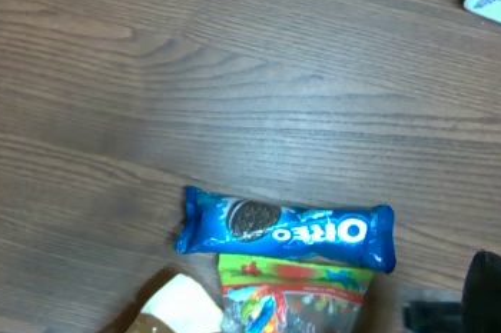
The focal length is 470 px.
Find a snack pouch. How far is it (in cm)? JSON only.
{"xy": [292, 300], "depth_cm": 38.9}
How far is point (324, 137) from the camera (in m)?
0.443
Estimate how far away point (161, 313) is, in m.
0.403
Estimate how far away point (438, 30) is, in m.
0.457
